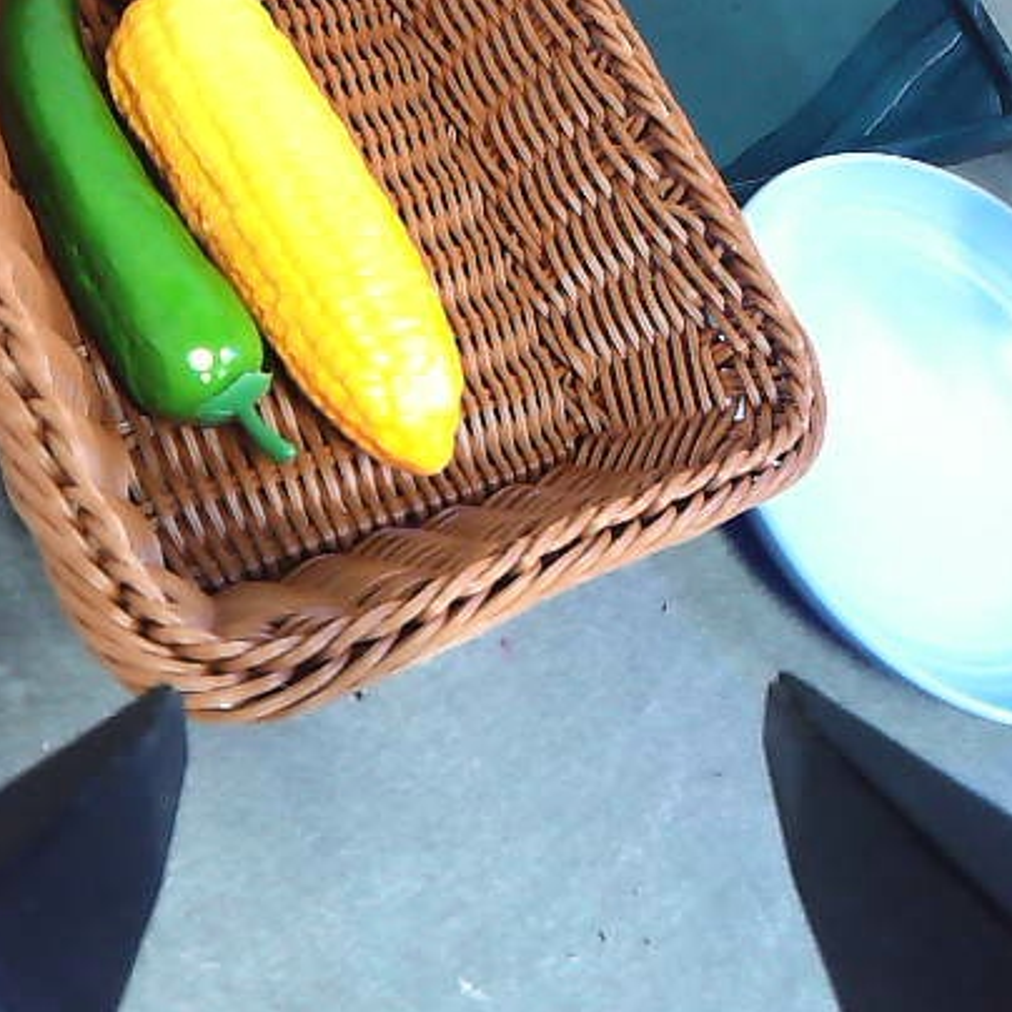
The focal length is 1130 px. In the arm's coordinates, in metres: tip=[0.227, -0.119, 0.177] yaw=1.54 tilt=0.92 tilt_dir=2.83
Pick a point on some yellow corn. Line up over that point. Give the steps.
Yellow corn: pixel (256, 159)
Going straight down, the gripper lands at: (229, 906)
Offset right in the image ~ -0.022 m, after correcting for the viewing angle (in raw pixels, the point is right of the landing spot)
Offset up in the image ~ 0.158 m
Image right, in the arm's axes = (cos(yaw), sin(yaw)) = (cos(1.54), sin(1.54)) = (0.031, 1.000)
Image up, in the arm's axes = (-sin(yaw), cos(yaw)) = (-1.000, 0.031)
Move = offset right * image right + offset up * image up = -0.022 * (0.031, 1.000) + 0.158 * (-1.000, 0.031) = (-0.159, -0.017) m
New position = tip + move = (0.227, -0.119) + (-0.159, -0.017) = (0.068, -0.136) m
Distance to move = sqrt((-0.159)**2 + (-0.017)**2) = 0.160 m
Lined up already (within 0.02 m)? 0.160 >= 0.02, so no
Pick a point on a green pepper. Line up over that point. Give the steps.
Green pepper: pixel (174, 329)
Going straight down, the gripper lands at: (229, 906)
Offset right in the image ~ -0.034 m
Offset up in the image ~ 0.118 m
Image right, in the arm's axes = (cos(yaw), sin(yaw)) = (cos(1.54), sin(1.54)) = (0.031, 1.000)
Image up, in the arm's axes = (-sin(yaw), cos(yaw)) = (-1.000, 0.031)
Move = offset right * image right + offset up * image up = -0.034 * (0.031, 1.000) + 0.118 * (-1.000, 0.031) = (-0.119, -0.030) m
New position = tip + move = (0.227, -0.119) + (-0.119, -0.030) = (0.108, -0.149) m
Distance to move = sqrt((-0.119)**2 + (-0.030)**2) = 0.123 m
Lined up already (within 0.02 m)? 0.123 >= 0.02, so no
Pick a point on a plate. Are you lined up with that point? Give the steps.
Plate: pixel (993, 524)
Going straight down, the gripper lands at: (229, 906)
Offset right in the image ~ 0.251 m
Offset up in the image ~ 0.135 m
Image right, in the arm's axes = (cos(yaw), sin(yaw)) = (cos(1.54), sin(1.54)) = (0.031, 1.000)
Image up, in the arm's axes = (-sin(yaw), cos(yaw)) = (-1.000, 0.031)
Move = offset right * image right + offset up * image up = 0.251 * (0.031, 1.000) + 0.135 * (-1.000, 0.031) = (-0.127, 0.255) m
New position = tip + move = (0.227, -0.119) + (-0.127, 0.255) = (0.100, 0.136) m
Distance to move = sqrt((-0.127)**2 + 0.255**2) = 0.285 m
Lined up (within 0.02 m)? 0.285 >= 0.02, so no
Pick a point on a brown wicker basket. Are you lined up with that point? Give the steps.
Brown wicker basket: pixel (642, 374)
Going straight down, the gripper lands at: (229, 906)
Offset right in the image ~ 0.097 m
Offset up in the image ~ 0.142 m
Image right, in the arm's axes = (cos(yaw), sin(yaw)) = (cos(1.54), sin(1.54)) = (0.031, 1.000)
Image up, in the arm's axes = (-sin(yaw), cos(yaw)) = (-1.000, 0.031)
Move = offset right * image right + offset up * image up = 0.097 * (0.031, 1.000) + 0.142 * (-1.000, 0.031) = (-0.139, 0.101) m
New position = tip + move = (0.227, -0.119) + (-0.139, 0.101) = (0.088, -0.018) m
Distance to move = sqrt((-0.139)**2 + 0.101**2) = 0.172 m
Lined up (within 0.02 m)? 0.172 >= 0.02, so no
